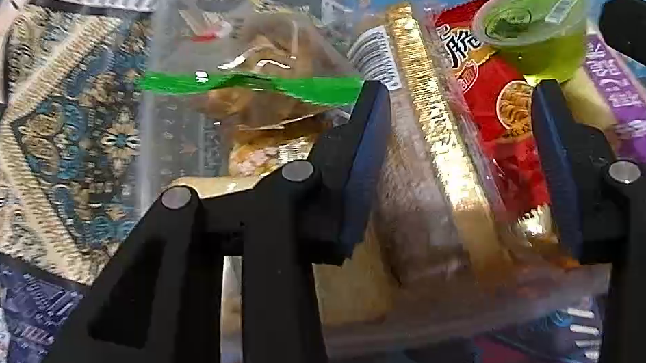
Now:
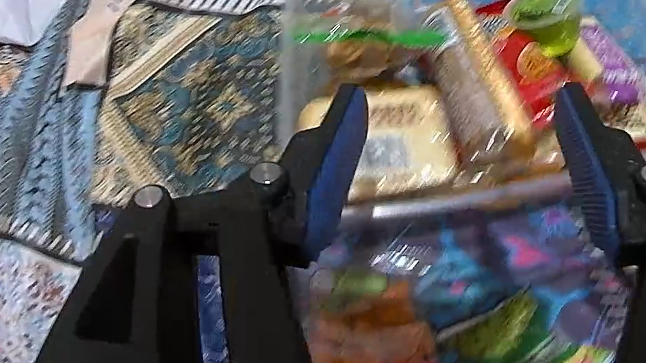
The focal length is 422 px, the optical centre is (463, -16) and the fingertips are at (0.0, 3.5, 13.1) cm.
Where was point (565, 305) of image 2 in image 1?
out of view
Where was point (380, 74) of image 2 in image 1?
[283, 128]
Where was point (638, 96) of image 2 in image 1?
out of view
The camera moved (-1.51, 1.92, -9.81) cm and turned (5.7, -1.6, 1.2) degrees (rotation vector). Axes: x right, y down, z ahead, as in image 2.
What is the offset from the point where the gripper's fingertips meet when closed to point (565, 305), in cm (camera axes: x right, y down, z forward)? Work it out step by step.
Same point in image 1: out of view, so can't triangulate
Depth: about 19.1 cm
Right of the camera: about 6.1 cm
Down from the camera: about 19.0 cm
From the fingertips = (right, down, depth) - fingertips = (6.1, 19.0, 19.1) - (0.0, 3.5, 13.1) = (6.1, 15.5, 6.0) cm
Is that point where the fingertips would close? no
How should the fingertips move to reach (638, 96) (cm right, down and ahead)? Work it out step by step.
Same point in image 1: out of view, so can't triangulate
Depth: about 25.2 cm
Right of the camera: about 11.5 cm
Down from the camera: about 7.3 cm
From the fingertips = (right, down, depth) - fingertips = (11.5, 7.3, 25.2) - (0.0, 3.5, 13.1) = (11.5, 3.8, 12.1) cm
Is that point where the fingertips would close? no
